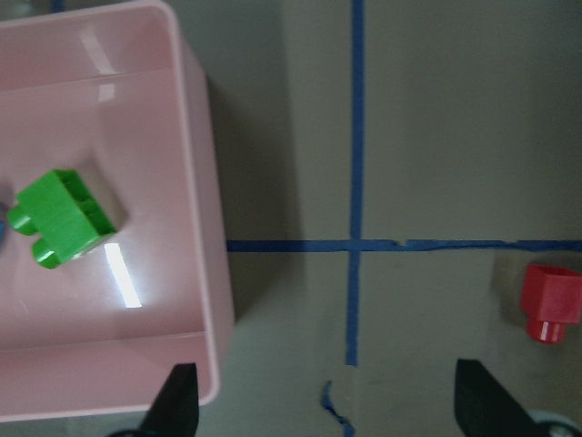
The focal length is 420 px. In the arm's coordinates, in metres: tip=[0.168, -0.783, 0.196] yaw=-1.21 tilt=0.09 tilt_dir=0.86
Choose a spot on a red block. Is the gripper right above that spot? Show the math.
Red block: at (552, 289)
Where the gripper would land: (318, 280)
Offset right in the image ≈ 0.174 m
Offset up in the image ≈ -0.005 m
Image right, in the arm's axes = (cos(yaw), sin(yaw)) = (cos(-1.21), sin(-1.21)) = (0.353, -0.936)
Image up, in the arm's axes = (-sin(yaw), cos(yaw)) = (0.936, 0.353)
Move = offset right × image right + offset up × image up = 0.174 × (0.353, -0.936) + (-0.005) × (0.936, 0.353) = (0.057, -0.165) m
New position = tip + move = (0.168, -0.783) + (0.057, -0.165) = (0.225, -0.948) m
Length of the move = √(0.057² + (-0.165)²) = 0.175 m
Lined up (within 0.02 m)? 0.175 ≥ 0.02, so no
